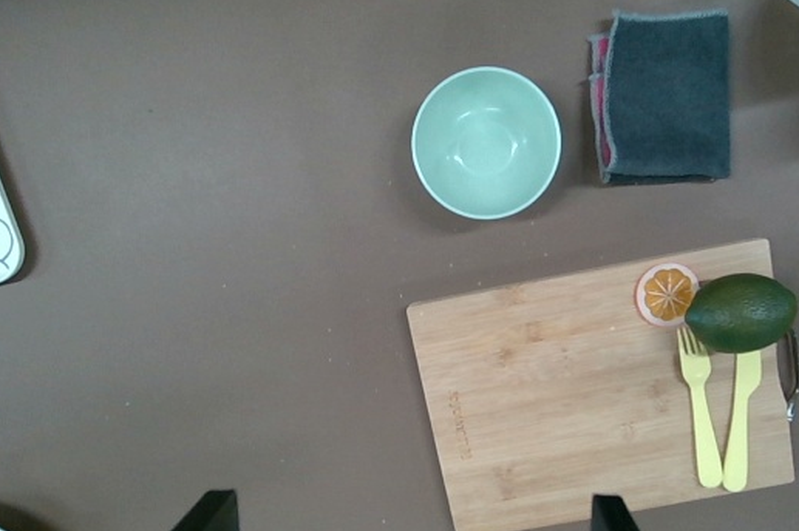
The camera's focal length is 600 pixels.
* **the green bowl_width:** 4.7 inches.
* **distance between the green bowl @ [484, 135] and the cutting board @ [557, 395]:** 9.7 inches.
